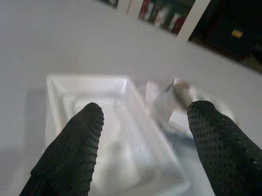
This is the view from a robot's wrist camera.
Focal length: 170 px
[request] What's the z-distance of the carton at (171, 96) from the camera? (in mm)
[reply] 221 millimeters
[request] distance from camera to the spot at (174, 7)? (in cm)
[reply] 90.3 centimeters
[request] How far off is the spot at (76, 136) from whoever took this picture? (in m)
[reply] 0.068 meters
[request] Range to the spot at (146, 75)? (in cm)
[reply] 32.3 centimeters
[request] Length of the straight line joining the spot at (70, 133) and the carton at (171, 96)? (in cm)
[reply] 17.1 centimeters
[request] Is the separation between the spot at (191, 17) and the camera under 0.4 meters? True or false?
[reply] false
